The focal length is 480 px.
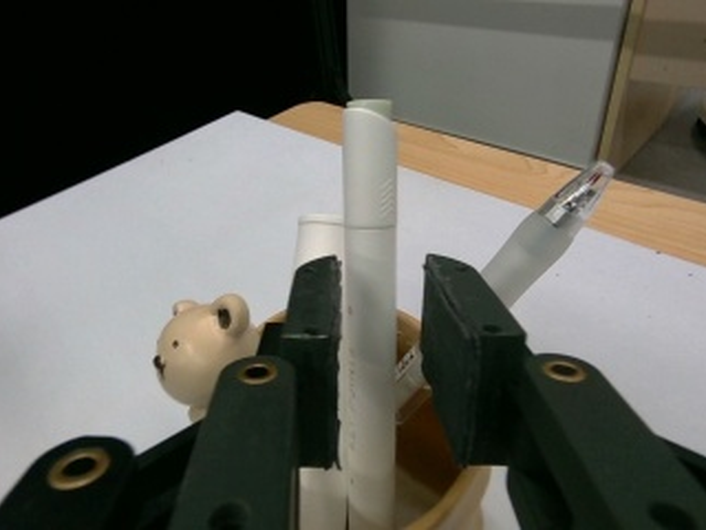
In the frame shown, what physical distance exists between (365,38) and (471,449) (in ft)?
5.47

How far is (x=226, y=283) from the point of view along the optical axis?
288 millimetres

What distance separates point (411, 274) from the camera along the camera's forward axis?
0.900ft

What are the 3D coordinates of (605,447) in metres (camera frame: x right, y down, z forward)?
(0.028, 0.020, 0.054)

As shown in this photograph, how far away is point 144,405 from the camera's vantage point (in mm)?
224

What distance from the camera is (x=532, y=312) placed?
0.791 ft

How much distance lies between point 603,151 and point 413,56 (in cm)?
61.9

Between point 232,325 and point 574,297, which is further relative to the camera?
point 574,297

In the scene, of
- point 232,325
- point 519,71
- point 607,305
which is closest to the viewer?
point 232,325

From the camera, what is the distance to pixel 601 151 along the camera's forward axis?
4.232 ft

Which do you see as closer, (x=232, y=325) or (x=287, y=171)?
(x=232, y=325)

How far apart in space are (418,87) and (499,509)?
151.9 cm

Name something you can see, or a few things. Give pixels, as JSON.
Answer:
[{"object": "frosted pen", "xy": [539, 235]}, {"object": "tan cup", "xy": [437, 464]}, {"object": "white pen", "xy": [371, 274]}]

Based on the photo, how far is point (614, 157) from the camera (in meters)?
1.34

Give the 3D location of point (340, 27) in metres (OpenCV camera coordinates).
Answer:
(-0.035, -0.665, 1.337)

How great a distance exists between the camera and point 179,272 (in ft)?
0.99

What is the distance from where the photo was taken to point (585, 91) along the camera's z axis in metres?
1.23

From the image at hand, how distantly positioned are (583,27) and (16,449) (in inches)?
52.64
